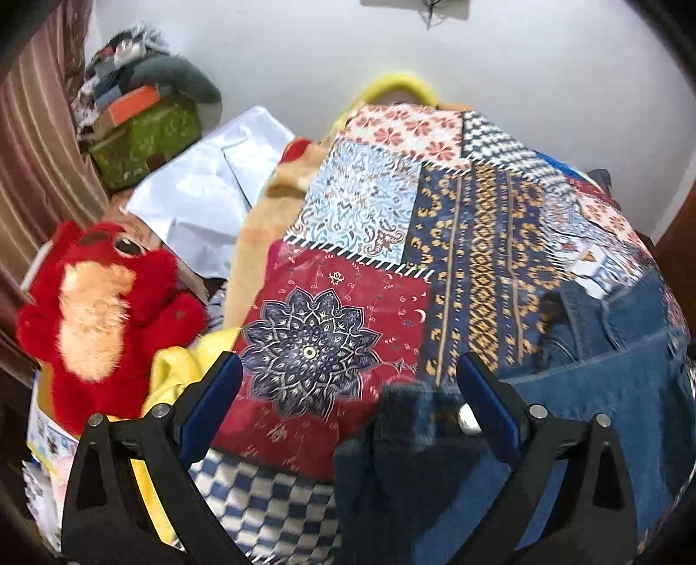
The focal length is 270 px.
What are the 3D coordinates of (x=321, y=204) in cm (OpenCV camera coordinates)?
(-3.1, -8.4, 28.8)

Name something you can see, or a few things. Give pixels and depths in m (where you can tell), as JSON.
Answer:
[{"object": "green box", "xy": [144, 139], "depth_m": 0.748}, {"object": "red plush toy", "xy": [100, 304]}, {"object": "patchwork bedspread", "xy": [470, 243], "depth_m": 0.276}, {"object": "jeans", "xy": [609, 391]}]

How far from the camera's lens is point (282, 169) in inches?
12.70

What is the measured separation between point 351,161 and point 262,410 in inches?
11.28

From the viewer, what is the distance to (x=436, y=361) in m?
0.20

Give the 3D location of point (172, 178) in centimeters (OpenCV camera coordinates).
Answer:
(-36.9, -20.9, 43.5)

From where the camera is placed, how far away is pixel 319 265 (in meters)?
0.26

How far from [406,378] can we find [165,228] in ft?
1.26

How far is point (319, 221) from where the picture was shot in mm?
282

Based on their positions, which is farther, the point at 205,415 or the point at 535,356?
the point at 535,356

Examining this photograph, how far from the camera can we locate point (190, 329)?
0.914 ft

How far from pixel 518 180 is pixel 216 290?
480mm

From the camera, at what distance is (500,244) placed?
0.27 metres

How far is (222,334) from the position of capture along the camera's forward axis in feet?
0.72

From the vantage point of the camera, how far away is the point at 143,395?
0.22 metres

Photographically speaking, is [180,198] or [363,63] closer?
[180,198]

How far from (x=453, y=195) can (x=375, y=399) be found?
0.821 feet

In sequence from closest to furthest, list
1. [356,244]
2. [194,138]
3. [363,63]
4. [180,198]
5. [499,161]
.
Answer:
1. [356,244]
2. [499,161]
3. [180,198]
4. [363,63]
5. [194,138]
